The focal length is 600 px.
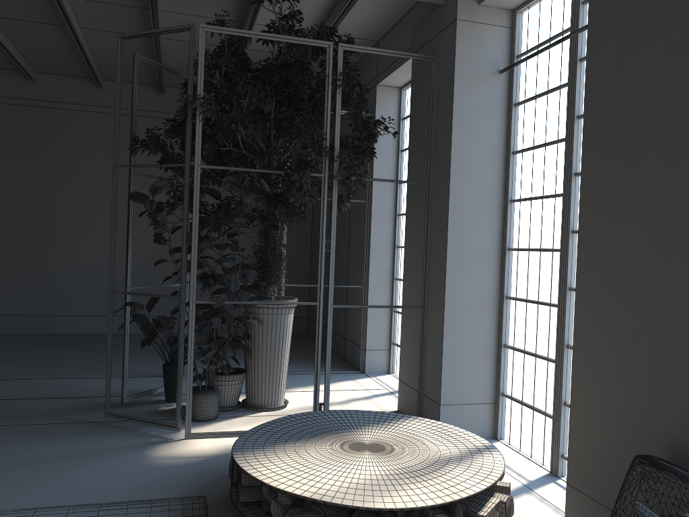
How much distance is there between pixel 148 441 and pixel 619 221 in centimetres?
385

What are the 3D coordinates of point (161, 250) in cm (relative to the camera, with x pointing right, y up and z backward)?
(-321, 14, -1043)

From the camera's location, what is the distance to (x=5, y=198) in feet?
32.0

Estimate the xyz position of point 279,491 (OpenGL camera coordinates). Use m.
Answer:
(-0.34, -1.24, -3.17)

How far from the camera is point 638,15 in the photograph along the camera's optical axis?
9.99ft

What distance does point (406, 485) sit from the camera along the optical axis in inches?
126

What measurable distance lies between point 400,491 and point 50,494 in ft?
7.38

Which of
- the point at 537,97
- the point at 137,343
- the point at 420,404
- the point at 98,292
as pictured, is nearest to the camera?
the point at 537,97

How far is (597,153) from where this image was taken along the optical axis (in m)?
3.31

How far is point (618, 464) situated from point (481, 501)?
2.42ft

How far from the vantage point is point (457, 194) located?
16.8ft

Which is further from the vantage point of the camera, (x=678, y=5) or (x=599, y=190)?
(x=599, y=190)

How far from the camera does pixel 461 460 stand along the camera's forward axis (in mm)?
3602

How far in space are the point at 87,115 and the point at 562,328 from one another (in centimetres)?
870

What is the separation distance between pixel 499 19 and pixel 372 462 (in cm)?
386

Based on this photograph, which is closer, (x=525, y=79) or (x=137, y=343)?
(x=525, y=79)

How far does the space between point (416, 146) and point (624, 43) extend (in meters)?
2.81

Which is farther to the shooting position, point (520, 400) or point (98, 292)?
point (98, 292)

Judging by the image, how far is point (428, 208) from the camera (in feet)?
17.9

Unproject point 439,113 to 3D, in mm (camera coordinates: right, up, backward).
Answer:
(849, 1303, -5361)

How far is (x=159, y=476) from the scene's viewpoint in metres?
4.12

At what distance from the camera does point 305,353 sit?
29.9 feet

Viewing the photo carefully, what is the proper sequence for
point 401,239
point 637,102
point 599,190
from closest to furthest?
point 637,102, point 599,190, point 401,239
